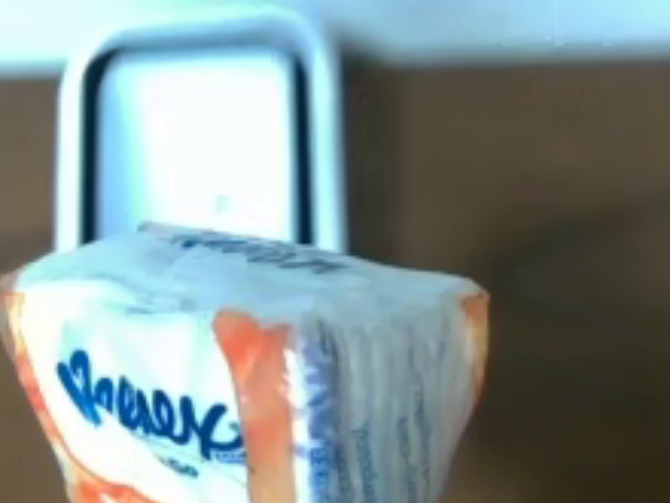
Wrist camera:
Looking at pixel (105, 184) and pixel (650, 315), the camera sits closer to pixel (105, 184).
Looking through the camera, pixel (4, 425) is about 34 cm away.
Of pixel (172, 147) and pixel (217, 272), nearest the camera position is pixel (217, 272).
